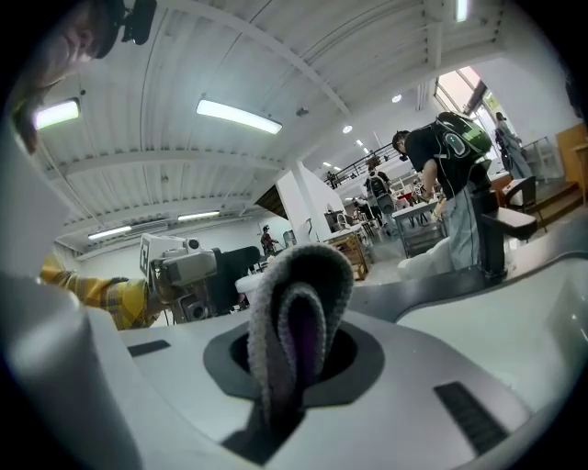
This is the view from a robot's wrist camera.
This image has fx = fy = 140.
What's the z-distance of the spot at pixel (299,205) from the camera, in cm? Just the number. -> 386.9
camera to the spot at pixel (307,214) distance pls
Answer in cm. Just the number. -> 393.9
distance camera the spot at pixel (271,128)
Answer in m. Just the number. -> 1.710
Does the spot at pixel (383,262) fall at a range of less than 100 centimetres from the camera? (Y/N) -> N.
